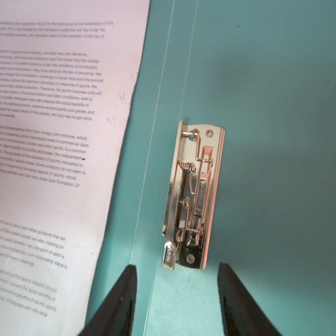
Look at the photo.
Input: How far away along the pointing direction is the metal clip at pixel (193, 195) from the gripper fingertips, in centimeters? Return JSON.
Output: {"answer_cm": 5.7}
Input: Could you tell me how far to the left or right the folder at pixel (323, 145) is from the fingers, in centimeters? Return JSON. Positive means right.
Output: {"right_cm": 10.6}
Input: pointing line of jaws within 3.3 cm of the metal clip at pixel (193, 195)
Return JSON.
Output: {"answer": true}
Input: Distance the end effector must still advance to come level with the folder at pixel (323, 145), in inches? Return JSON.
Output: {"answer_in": 2.4}
